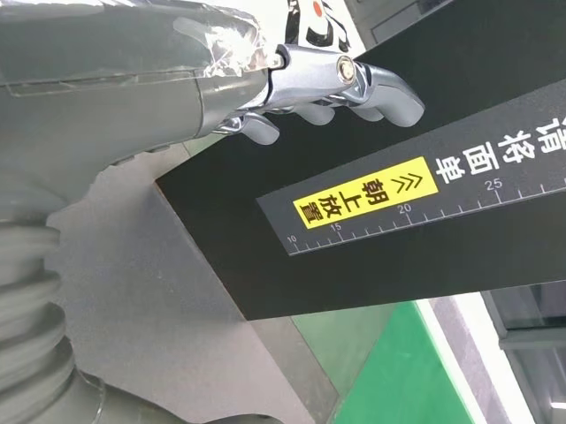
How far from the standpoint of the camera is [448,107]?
0.501ft

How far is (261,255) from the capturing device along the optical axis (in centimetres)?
26.0

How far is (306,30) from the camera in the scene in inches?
15.32

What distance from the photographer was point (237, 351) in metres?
0.29

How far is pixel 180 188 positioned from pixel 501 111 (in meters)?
0.21

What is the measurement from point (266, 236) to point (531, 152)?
157 millimetres

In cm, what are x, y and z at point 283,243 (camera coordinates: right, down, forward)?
(0.1, 2.0, 24.3)

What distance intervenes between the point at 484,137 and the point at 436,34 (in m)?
0.05

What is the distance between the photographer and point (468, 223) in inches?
6.67

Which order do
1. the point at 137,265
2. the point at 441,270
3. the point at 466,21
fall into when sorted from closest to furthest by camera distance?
the point at 466,21
the point at 441,270
the point at 137,265

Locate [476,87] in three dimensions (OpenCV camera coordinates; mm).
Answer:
(76, -49, 144)

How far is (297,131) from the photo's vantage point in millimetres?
200

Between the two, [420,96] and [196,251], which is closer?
[420,96]

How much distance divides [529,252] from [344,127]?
0.10 meters

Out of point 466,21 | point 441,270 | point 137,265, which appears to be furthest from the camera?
point 137,265

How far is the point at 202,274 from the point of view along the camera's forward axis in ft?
0.95

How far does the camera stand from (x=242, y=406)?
0.29 metres

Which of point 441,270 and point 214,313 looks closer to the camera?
point 441,270

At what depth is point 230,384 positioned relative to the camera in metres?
0.28

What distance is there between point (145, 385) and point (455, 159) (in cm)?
22.3

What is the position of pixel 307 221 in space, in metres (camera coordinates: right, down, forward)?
(0.015, 0.006, 0.224)

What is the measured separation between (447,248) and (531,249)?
0.121 feet
